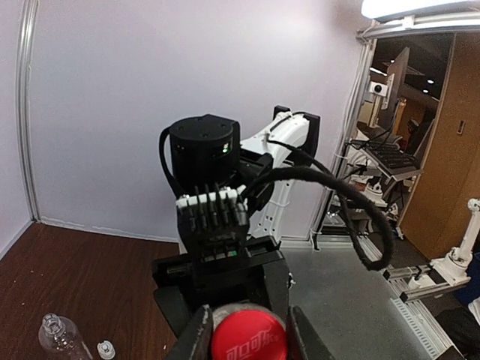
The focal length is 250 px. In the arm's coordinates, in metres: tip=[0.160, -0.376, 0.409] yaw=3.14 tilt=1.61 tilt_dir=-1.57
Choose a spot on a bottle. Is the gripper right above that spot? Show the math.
Bottle: at (58, 335)
Where the gripper would land: below the picture
Offset right in the picture ≈ -0.231 m
Offset up in the picture ≈ 0.080 m
Picture right, in the arm's axes = (cos(yaw), sin(yaw)) = (cos(3.14), sin(3.14)) = (-1.000, 0.002)
Picture up, in the arm's axes = (-sin(yaw), cos(yaw)) = (-0.002, -1.000)
Move = offset right * picture right + offset up * picture up = -0.231 * (-1.000, 0.002) + 0.080 * (-0.002, -1.000) = (0.231, -0.080) m
New position = tip + move = (0.160, -0.376) + (0.231, -0.080) = (0.391, -0.456) m
Length of the move = sqrt(0.231^2 + (-0.080)^2) = 0.244 m
Lined up (within 0.02 m)? 0.244 >= 0.02, so no
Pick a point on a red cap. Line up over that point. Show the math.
Red cap: at (250, 334)
Where the gripper would land: below the picture
Offset right in the picture ≈ -0.001 m
Offset up in the picture ≈ -0.016 m, after correcting for the viewing angle (in raw pixels, the point is above the landing spot)
Picture right, in the arm's axes = (cos(yaw), sin(yaw)) = (cos(3.14), sin(3.14)) = (-1.000, 0.002)
Picture up, in the arm's axes = (-sin(yaw), cos(yaw)) = (-0.002, -1.000)
Move = offset right * picture right + offset up * picture up = -0.001 * (-1.000, 0.002) + (-0.016) * (-0.002, -1.000) = (0.001, 0.016) m
New position = tip + move = (0.160, -0.376) + (0.001, 0.016) = (0.161, -0.360) m
Length of the move = sqrt(0.001^2 + 0.016^2) = 0.016 m
Already lined up (within 0.02 m)? 0.016 < 0.02, so yes
